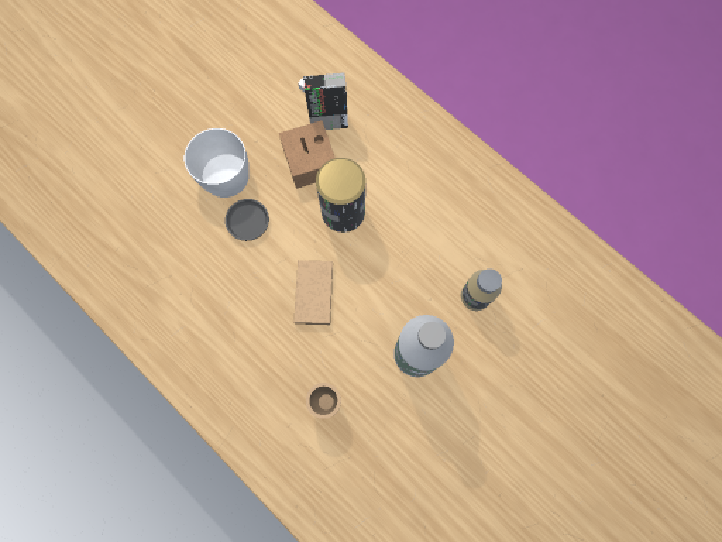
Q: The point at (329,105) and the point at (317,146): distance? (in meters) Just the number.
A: 0.061
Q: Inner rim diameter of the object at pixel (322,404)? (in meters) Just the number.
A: 0.036
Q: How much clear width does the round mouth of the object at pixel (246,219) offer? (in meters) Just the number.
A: 0.060
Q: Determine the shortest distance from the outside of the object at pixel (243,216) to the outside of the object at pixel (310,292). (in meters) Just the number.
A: 0.068
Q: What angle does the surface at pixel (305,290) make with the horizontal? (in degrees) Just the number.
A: 0
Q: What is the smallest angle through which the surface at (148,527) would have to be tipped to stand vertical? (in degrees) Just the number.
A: 0
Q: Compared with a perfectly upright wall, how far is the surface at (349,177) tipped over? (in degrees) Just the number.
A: 90
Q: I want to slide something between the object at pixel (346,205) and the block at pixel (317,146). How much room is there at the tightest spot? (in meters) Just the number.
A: 0.027
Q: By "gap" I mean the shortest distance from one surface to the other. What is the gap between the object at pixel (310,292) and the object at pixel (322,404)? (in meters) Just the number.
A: 0.088
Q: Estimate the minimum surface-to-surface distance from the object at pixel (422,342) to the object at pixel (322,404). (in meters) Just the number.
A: 0.089
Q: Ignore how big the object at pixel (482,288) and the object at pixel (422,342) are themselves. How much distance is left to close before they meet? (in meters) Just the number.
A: 0.067
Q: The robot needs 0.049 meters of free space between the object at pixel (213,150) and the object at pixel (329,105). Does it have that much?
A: yes
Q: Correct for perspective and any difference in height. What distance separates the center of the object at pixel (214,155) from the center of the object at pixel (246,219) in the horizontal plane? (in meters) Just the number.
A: 0.084
